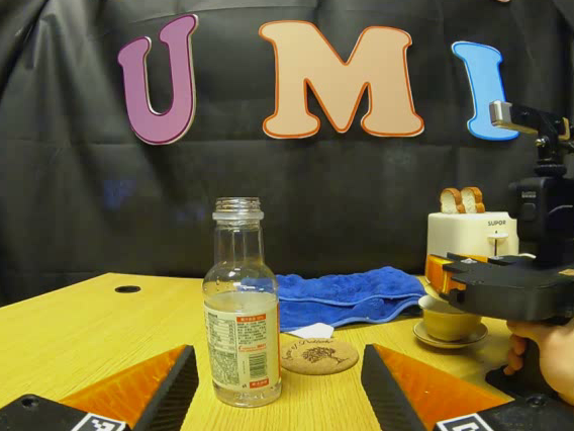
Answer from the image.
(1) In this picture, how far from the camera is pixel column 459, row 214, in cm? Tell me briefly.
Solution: The depth of pixel column 459, row 214 is 50.0 centimeters.
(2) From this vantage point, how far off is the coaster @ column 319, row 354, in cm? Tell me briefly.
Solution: Seen from the camera, the coaster @ column 319, row 354 lies at a depth of 34.1 centimeters.
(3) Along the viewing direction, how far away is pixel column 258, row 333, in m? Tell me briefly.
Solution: Pixel column 258, row 333 lies at roughly 0.234 meters from the camera.
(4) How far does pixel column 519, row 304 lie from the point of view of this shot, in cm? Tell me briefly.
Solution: The distance from the camera to pixel column 519, row 304 is 15.3 centimeters.
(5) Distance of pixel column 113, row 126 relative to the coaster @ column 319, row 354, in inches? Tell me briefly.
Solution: The distance from the coaster @ column 319, row 354 to pixel column 113, row 126 is 29.1 inches.
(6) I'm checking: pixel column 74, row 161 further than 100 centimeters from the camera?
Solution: no
